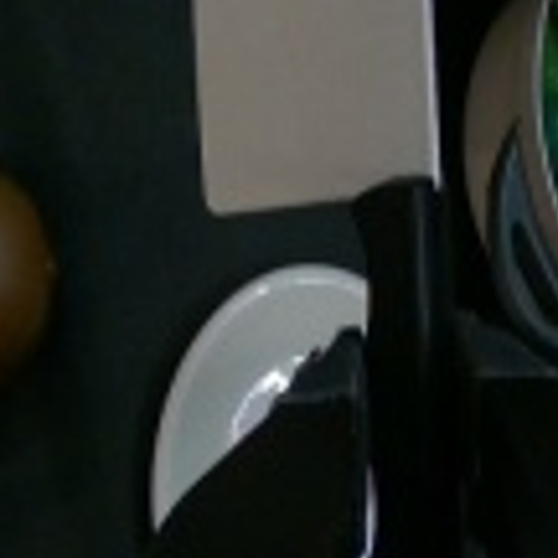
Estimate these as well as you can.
> What depth would a depth sensor at the camera report for the spot at (116, 90)? (in millimeters) Leave out the unit.
261
> What depth would a depth sensor at the camera report for the spot at (524, 95)? (in millimeters) Leave out the unit.
246
> What depth would a depth sensor at the camera report for the spot at (503, 178)? (in millimeters) Leave out the unit.
242
